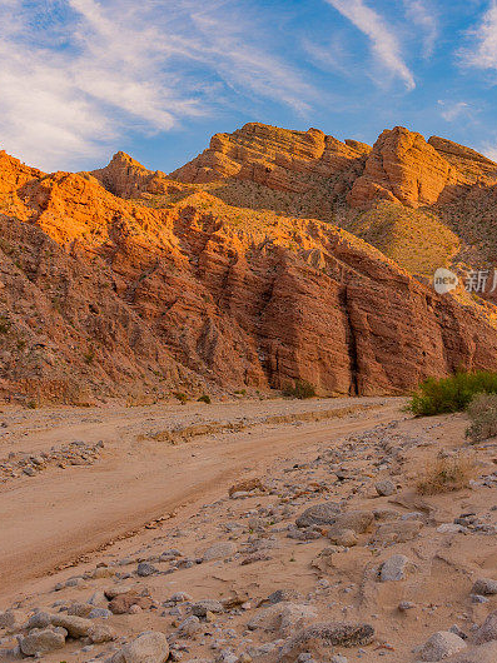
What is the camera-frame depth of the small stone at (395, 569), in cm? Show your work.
Edges: (379, 568), (406, 568)
Actual size across the line of sight ≈ 21.6 cm
Apparent size = 406 − 379 = 27 px
Focal length ≈ 540 px
Depth = focal length × actual size / apparent size = 540 × 21.6 / 27 = 432.0 cm
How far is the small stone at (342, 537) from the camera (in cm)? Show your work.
Edges: (326, 536), (358, 536)
Actual size across the line of sight ≈ 31.0 cm
Apparent size = 358 − 326 = 32 px
Depth = focal length × actual size / apparent size = 540 × 31.0 / 32 = 523.1 cm
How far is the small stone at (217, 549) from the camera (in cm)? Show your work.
Edges: (203, 552), (235, 549)
Actual size across the line of sight ≈ 34.7 cm
Apparent size = √((235 − 203)² + (552 − 549)²) = 32 px
Depth = focal length × actual size / apparent size = 540 × 34.7 / 32 = 585.6 cm
